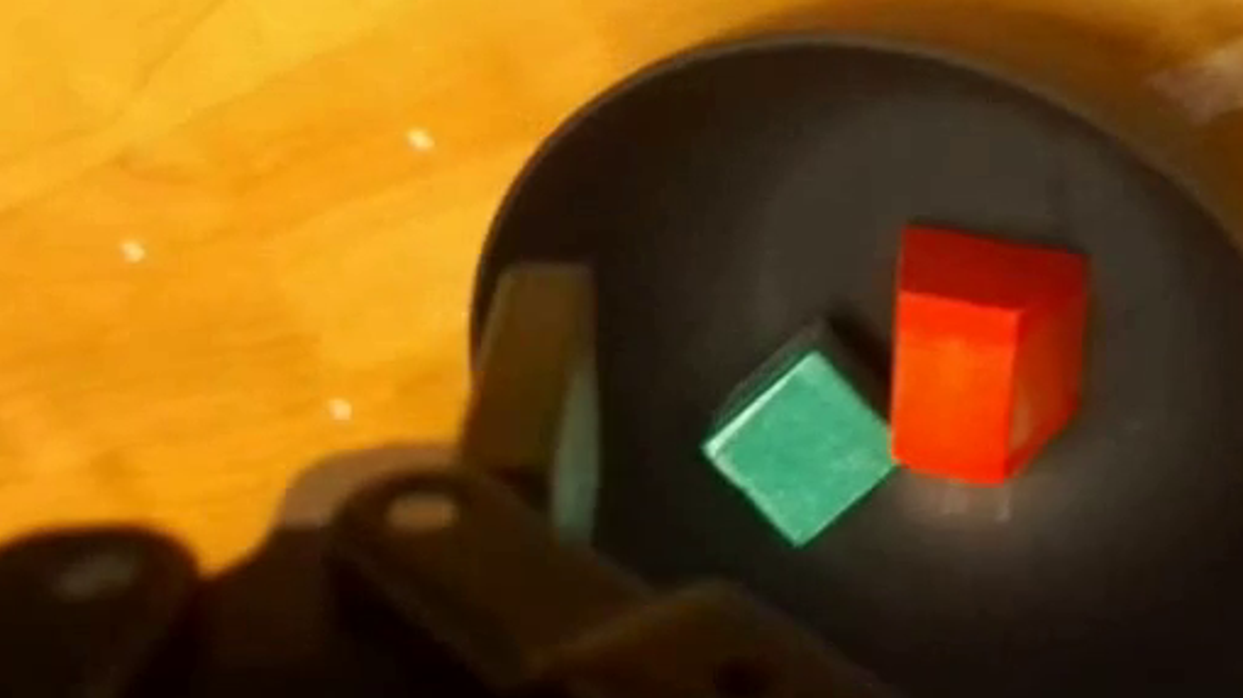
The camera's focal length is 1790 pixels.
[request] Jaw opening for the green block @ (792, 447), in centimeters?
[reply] 3.6
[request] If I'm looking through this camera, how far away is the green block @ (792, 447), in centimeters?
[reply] 38.8
